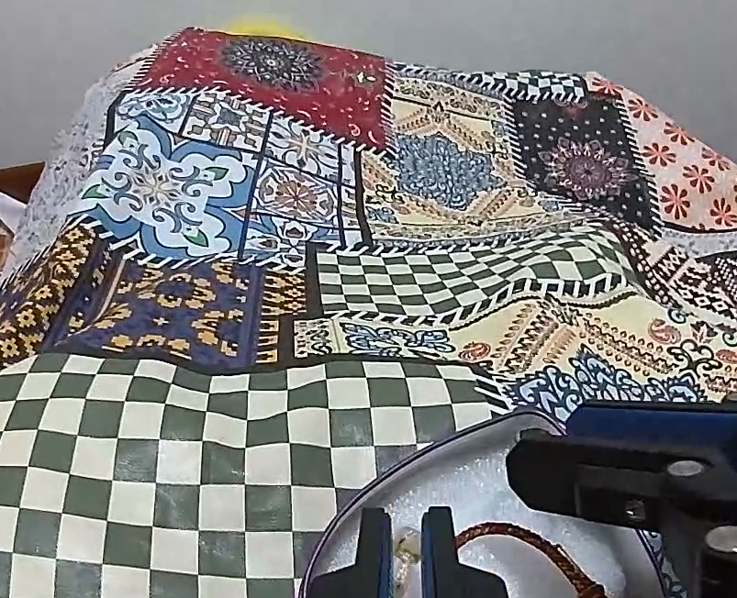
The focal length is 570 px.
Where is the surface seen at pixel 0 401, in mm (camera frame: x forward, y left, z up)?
(174, 136, -32)

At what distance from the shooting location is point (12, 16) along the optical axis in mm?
1017

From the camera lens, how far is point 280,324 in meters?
0.27

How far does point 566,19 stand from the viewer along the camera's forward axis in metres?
1.20

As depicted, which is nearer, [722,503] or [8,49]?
[722,503]

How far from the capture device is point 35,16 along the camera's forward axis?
3.392 ft

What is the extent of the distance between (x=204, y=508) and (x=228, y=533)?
1.1cm

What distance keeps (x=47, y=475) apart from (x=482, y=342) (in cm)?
18.8

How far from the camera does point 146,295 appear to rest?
26.3 centimetres

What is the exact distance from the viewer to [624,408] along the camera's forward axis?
0.13 m

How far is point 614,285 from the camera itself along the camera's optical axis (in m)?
0.29

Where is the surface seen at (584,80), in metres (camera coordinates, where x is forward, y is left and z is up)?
(0.635, -0.260, 0.282)

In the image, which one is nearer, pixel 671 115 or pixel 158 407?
pixel 158 407

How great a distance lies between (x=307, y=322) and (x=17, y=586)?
176mm

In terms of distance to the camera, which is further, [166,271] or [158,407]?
[166,271]

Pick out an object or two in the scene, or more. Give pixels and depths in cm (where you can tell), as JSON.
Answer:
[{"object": "small pale trinket", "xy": [409, 548]}, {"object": "white foam-lined tray", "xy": [465, 477], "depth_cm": 16.4}, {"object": "red braided bracelet", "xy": [588, 591]}]

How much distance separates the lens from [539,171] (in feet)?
1.85

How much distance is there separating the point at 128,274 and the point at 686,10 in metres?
1.49
